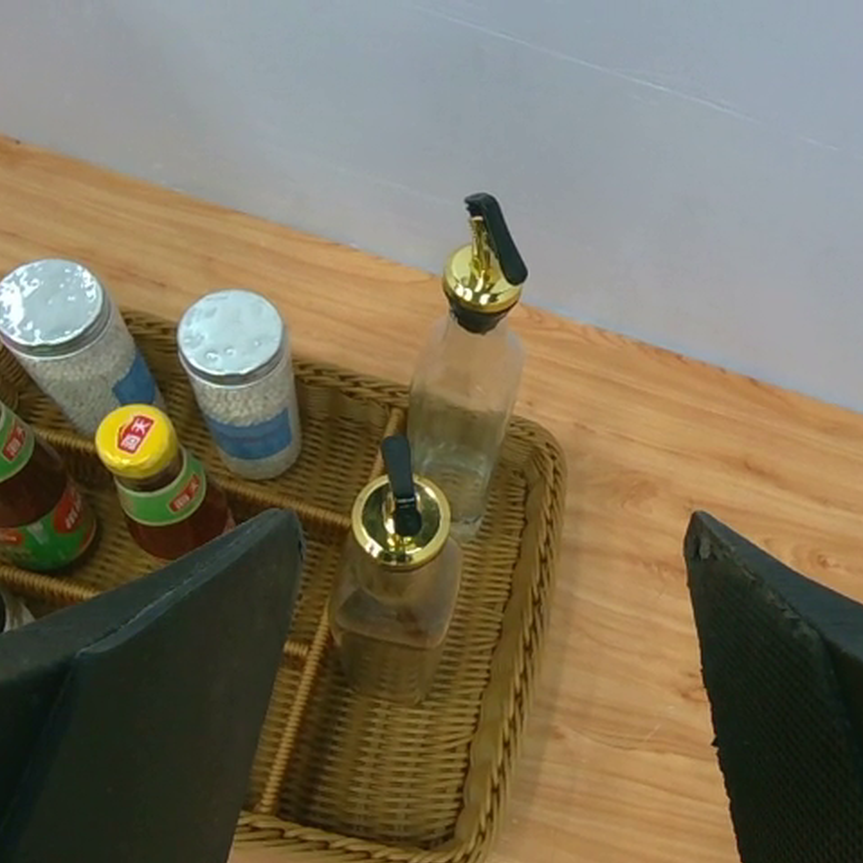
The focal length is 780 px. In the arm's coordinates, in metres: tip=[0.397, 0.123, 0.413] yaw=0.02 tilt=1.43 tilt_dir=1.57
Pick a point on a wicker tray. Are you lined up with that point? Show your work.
Wicker tray: at (377, 775)
Spot straight below the gripper: (389, 786)
Offset right in the image ≈ -0.008 m
Offset up in the image ≈ 0.005 m
Image right, in the arm's axes = (cos(yaw), sin(yaw)) = (cos(0.02), sin(0.02)) = (1.000, 0.020)
Image up, in the arm's axes = (-sin(yaw), cos(yaw)) = (-0.020, 1.000)
Move = offset right × image right + offset up × image up = -0.008 × (1.000, 0.020) + 0.005 × (-0.020, 1.000) = (-0.008, 0.005) m
New position = tip + move = (0.397, 0.123) + (-0.008, 0.005) = (0.389, 0.128) m
Length of the move = √((-0.008)² + 0.005²) = 0.009 m
Lined up (within 0.02 m)? 0.009 < 0.02, so yes
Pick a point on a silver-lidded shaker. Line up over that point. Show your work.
Silver-lidded shaker: at (58, 323)
Spot straight below the gripper: (389, 786)
Offset right in the image ≈ -0.202 m
Offset up in the image ≈ 0.200 m
Image right, in the arm's axes = (cos(yaw), sin(yaw)) = (cos(0.02), sin(0.02)) = (1.000, 0.020)
Image up, in the arm's axes = (-sin(yaw), cos(yaw)) = (-0.020, 1.000)
Move = offset right × image right + offset up × image up = -0.202 × (1.000, 0.020) + 0.200 × (-0.020, 1.000) = (-0.206, 0.196) m
New position = tip + move = (0.397, 0.123) + (-0.206, 0.196) = (0.191, 0.319) m
Length of the move = √((-0.206)² + 0.196²) = 0.284 m
Already lined up (within 0.02 m)? 0.284 ≥ 0.02, so no
